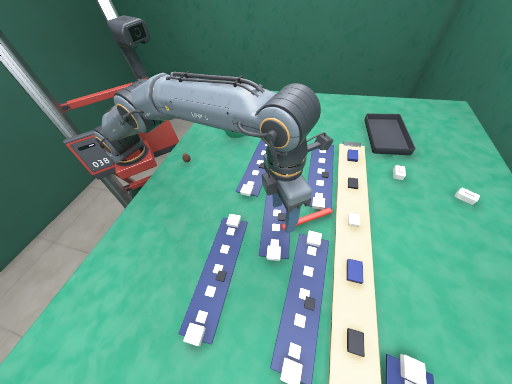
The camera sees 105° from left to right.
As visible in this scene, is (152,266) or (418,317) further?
(152,266)

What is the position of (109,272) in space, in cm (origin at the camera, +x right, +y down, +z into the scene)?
(-39.8, 21.8, 53.8)

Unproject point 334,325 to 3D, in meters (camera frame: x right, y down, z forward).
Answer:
(0.165, 0.280, 0.416)

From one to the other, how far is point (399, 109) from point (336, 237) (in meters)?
0.73

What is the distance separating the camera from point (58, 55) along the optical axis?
1.46m

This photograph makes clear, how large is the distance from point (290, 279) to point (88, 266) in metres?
0.56

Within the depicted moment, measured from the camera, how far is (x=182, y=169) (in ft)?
2.50

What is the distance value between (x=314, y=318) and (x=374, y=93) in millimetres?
1916

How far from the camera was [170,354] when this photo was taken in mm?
418

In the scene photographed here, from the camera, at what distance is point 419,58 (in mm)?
1445

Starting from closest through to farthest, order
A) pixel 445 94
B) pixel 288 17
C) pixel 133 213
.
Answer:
pixel 133 213 < pixel 445 94 < pixel 288 17

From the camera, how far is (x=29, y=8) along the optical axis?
128.2 centimetres

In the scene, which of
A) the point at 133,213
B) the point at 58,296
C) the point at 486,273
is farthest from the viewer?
the point at 133,213

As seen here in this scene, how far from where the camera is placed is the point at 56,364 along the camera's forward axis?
42.5 cm

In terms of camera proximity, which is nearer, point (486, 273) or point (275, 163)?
point (275, 163)

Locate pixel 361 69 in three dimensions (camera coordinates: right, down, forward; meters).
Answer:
(0.849, -0.986, 1.597)

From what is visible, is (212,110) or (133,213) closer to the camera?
(212,110)

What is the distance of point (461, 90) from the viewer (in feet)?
3.41

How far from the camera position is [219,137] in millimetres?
867

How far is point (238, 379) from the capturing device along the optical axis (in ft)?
1.26

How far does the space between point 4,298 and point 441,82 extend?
3.06m

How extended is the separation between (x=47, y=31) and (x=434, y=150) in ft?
7.88

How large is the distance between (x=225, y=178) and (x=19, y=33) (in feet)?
5.83
